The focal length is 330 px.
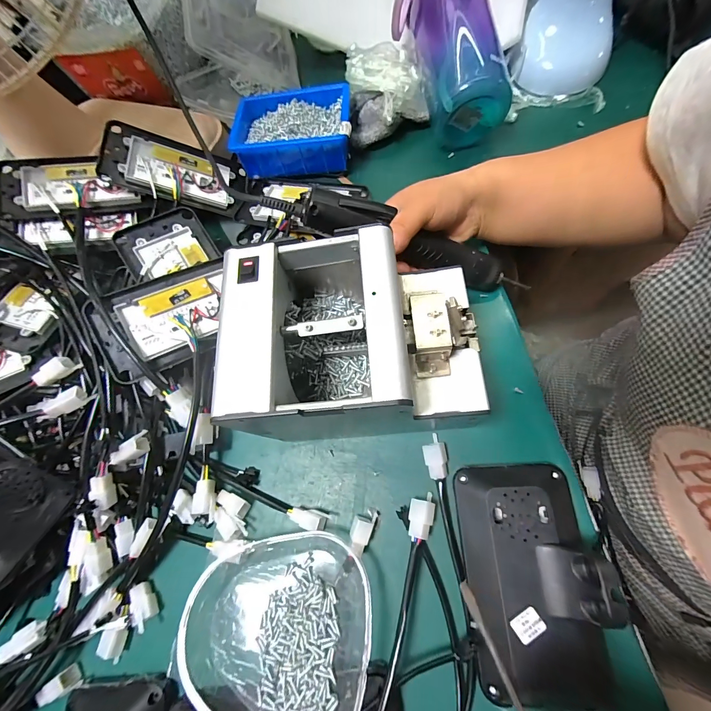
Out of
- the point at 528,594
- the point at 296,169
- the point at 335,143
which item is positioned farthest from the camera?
the point at 296,169

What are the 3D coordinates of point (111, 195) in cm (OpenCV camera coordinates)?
(-27.7, -18.2, 37.8)

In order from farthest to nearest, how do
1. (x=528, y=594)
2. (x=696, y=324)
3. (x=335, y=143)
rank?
1. (x=335, y=143)
2. (x=528, y=594)
3. (x=696, y=324)

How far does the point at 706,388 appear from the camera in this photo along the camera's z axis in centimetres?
21.1

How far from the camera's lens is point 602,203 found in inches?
12.14

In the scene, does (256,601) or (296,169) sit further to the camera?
(296,169)

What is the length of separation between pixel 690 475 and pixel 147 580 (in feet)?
1.480

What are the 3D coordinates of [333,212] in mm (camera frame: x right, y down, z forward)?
(-19, -127, 295)

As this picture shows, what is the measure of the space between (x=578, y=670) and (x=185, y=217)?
1.750 feet

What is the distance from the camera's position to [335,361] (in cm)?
28.4

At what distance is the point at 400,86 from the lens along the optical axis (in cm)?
40.8

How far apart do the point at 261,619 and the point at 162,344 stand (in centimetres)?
26.1

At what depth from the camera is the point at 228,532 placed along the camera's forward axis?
30.0 cm

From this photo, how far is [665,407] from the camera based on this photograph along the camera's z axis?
0.240 meters

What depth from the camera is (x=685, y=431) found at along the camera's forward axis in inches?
8.91

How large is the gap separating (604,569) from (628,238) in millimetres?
297

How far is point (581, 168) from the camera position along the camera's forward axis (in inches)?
11.55

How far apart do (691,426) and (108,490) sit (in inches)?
18.25

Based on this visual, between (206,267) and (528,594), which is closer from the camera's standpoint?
(528,594)

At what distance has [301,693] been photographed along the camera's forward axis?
0.243 m

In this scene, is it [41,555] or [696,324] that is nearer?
[696,324]

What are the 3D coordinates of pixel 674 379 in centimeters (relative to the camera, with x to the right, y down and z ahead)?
(22.2, 1.7, 23.1)

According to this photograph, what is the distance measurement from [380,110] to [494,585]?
1.676ft
